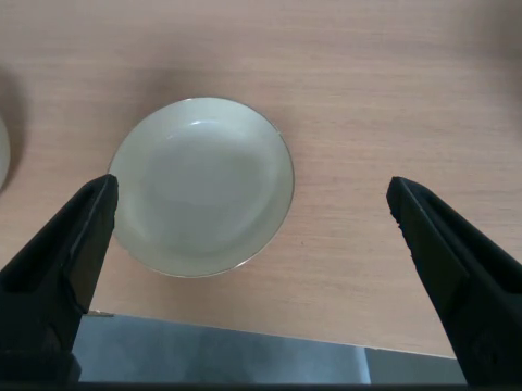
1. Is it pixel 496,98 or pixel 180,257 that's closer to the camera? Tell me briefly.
Going with pixel 180,257.
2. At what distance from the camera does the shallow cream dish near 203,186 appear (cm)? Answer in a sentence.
The depth is 30.9 centimetres.
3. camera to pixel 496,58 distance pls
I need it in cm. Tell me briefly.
Maybe 32.9 centimetres.
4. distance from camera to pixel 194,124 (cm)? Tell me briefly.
31.7 centimetres, roughly.
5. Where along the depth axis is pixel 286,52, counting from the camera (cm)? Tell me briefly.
34.8 centimetres, roughly.
